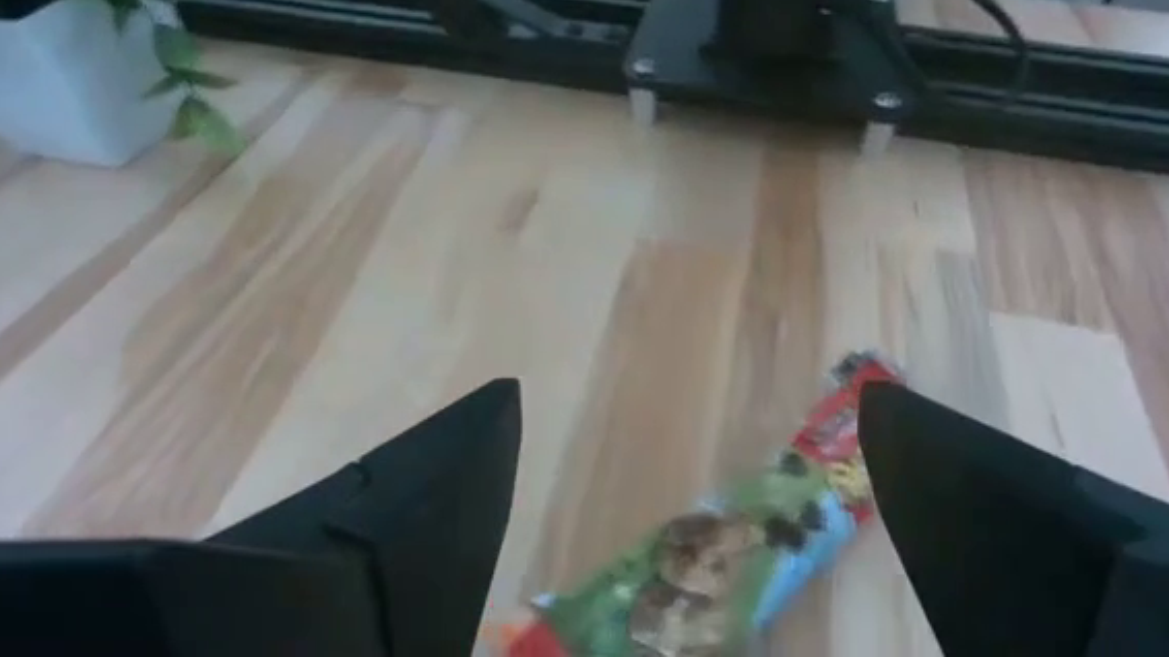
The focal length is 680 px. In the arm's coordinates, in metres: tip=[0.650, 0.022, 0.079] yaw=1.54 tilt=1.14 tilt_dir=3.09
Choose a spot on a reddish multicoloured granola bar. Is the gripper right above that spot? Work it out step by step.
Reddish multicoloured granola bar: at (719, 554)
Spot straight below the gripper: (657, 560)
Gap right in the picture ≈ 0.014 m
Gap up in the picture ≈ 0.001 m
Picture right, in the arm's axes = (cos(yaw), sin(yaw)) = (cos(1.54), sin(1.54)) = (0.031, 1.000)
Picture up, in the arm's axes = (-sin(yaw), cos(yaw)) = (-1.000, 0.031)
Move = gap right × picture right + gap up × picture up = 0.014 × (0.031, 1.000) + 0.001 × (-1.000, 0.031) = (-0.001, 0.014) m
New position = tip + move = (0.650, 0.022) + (-0.001, 0.014) = (0.649, 0.036) m
Length of the move = √((-0.001)² + 0.014²) = 0.014 m
Lined up (within 0.02 m)? 0.014 < 0.02, so yes
